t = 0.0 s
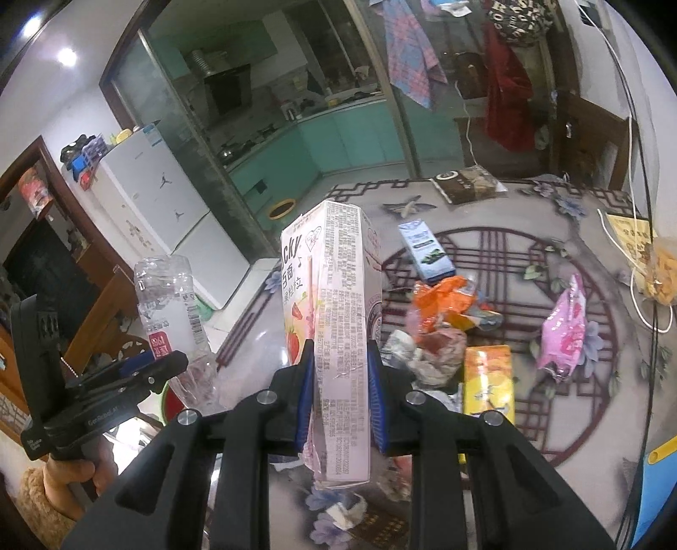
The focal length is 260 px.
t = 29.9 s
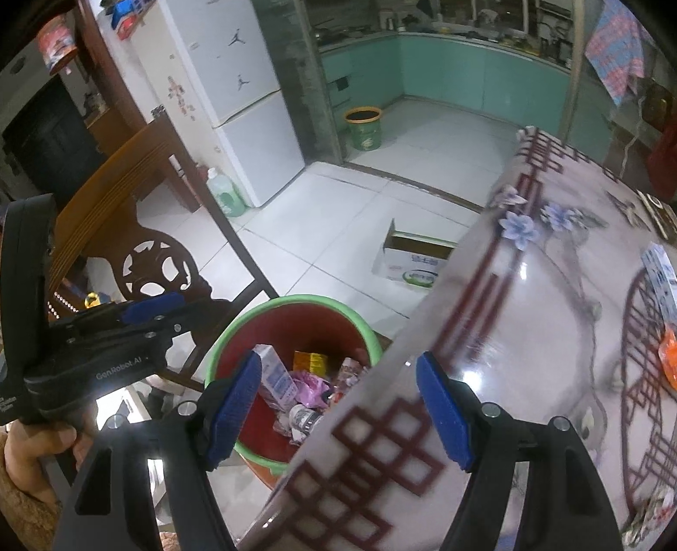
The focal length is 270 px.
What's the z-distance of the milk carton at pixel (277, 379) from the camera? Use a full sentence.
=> Judging by eye, the milk carton at pixel (277, 379) is 39.9 centimeters from the camera.
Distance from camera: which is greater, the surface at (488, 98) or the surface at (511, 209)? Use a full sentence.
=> Of the surface at (488, 98) and the surface at (511, 209), the camera is farther from the surface at (488, 98).
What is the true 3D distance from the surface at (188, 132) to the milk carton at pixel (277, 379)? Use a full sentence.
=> A string stretched from the surface at (188, 132) to the milk carton at pixel (277, 379) would measure 155.4 centimeters.
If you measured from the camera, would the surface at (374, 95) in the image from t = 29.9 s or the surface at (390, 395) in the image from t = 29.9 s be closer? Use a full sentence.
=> From the camera's viewpoint, the closer of the surface at (374, 95) in the image from t = 29.9 s and the surface at (390, 395) in the image from t = 29.9 s is the surface at (390, 395) in the image from t = 29.9 s.
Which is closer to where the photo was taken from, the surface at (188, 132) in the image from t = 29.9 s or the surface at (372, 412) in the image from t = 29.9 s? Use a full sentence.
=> Between the surface at (188, 132) in the image from t = 29.9 s and the surface at (372, 412) in the image from t = 29.9 s, the lens is nearest to the surface at (372, 412) in the image from t = 29.9 s.
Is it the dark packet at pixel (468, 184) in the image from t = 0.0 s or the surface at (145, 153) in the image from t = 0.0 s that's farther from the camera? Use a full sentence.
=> Of the dark packet at pixel (468, 184) in the image from t = 0.0 s and the surface at (145, 153) in the image from t = 0.0 s, the more remote from the camera is the surface at (145, 153) in the image from t = 0.0 s.
